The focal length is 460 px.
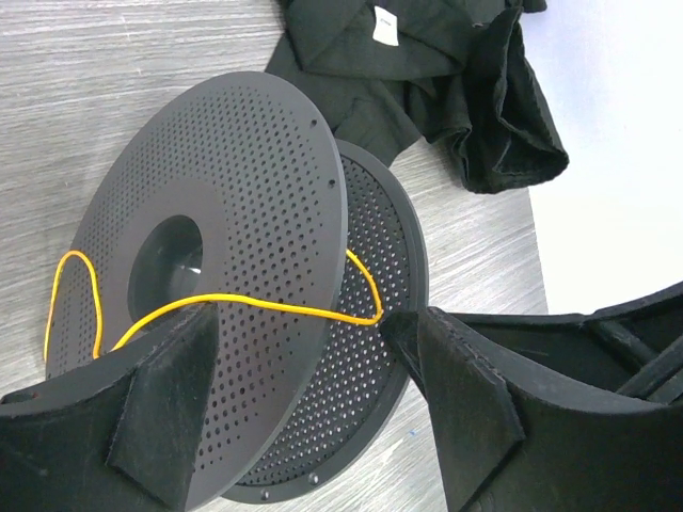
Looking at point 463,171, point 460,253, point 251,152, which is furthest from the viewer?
point 460,253

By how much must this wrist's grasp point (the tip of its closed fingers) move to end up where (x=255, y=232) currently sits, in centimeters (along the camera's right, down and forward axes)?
(-2.6, -2.8, 3.1)

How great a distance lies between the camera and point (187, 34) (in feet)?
1.056

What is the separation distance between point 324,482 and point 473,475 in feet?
0.406

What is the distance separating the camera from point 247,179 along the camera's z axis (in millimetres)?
189

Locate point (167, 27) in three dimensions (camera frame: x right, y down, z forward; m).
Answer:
(-0.121, -0.159, 0.314)

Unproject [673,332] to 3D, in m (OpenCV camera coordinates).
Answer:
(0.097, 0.022, 0.137)

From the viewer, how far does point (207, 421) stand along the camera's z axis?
0.169 m

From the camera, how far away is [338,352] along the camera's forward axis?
20.9 cm

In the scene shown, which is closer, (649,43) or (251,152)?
(251,152)

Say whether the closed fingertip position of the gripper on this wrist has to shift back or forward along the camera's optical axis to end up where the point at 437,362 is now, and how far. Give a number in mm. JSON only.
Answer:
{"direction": "back", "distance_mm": 26}

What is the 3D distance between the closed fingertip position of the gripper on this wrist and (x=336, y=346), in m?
0.065

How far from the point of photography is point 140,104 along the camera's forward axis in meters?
0.304

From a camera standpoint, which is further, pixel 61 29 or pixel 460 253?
pixel 460 253

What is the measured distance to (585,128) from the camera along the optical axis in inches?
20.78

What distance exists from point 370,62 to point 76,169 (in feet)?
0.805

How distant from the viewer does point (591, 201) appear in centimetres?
54.4

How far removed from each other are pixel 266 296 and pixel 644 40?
0.494m

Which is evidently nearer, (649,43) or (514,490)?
(514,490)

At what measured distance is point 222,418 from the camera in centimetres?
16.4

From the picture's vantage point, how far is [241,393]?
0.537ft

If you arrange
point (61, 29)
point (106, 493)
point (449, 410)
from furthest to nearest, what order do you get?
point (61, 29), point (449, 410), point (106, 493)

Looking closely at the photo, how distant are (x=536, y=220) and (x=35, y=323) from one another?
54.5 centimetres

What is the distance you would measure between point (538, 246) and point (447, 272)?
0.167m

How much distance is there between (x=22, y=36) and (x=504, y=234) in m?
0.474

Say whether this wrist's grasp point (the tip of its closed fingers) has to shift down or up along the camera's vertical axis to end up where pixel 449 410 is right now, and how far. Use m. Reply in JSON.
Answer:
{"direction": "down", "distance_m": 0.018}

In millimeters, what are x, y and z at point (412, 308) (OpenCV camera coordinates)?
(31, 23, 201)
